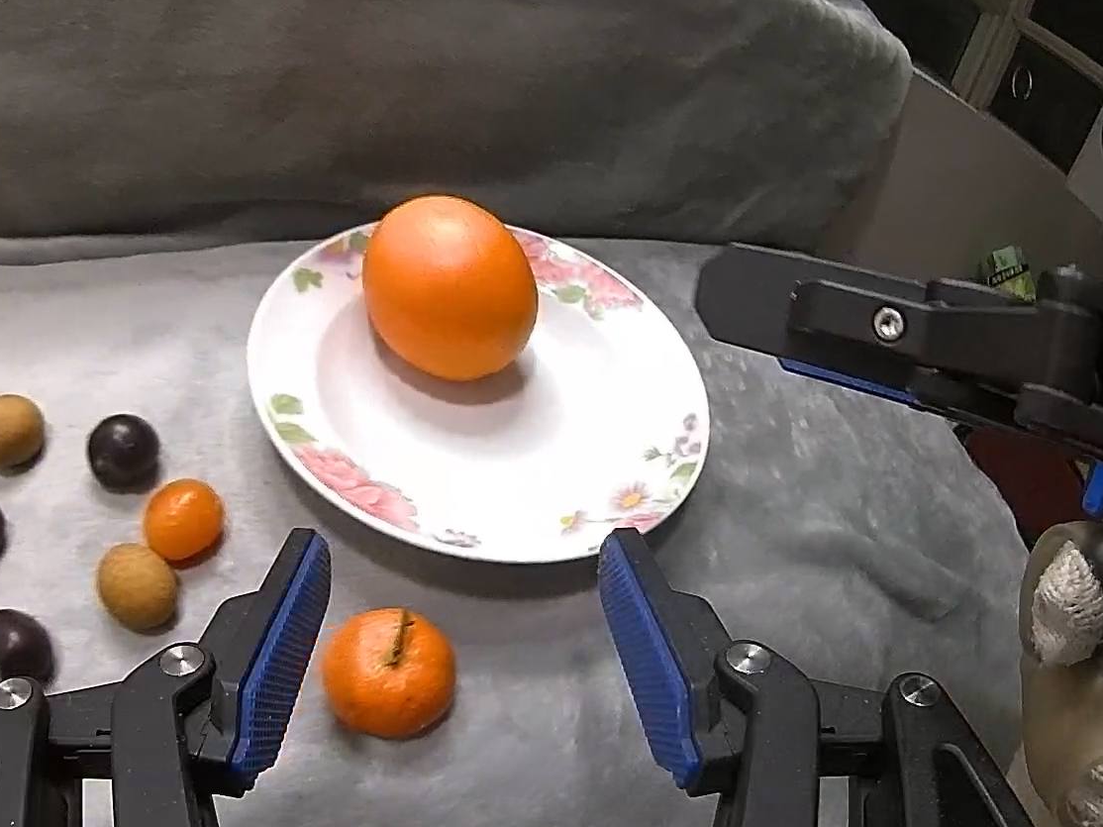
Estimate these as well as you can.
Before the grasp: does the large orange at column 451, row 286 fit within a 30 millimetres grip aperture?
No.
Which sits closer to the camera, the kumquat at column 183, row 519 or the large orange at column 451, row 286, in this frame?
kumquat
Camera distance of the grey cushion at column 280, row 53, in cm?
22.8
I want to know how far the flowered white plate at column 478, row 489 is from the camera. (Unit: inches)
8.6
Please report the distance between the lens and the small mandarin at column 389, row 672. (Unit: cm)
14.6
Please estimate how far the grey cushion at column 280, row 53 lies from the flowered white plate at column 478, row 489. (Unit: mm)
200
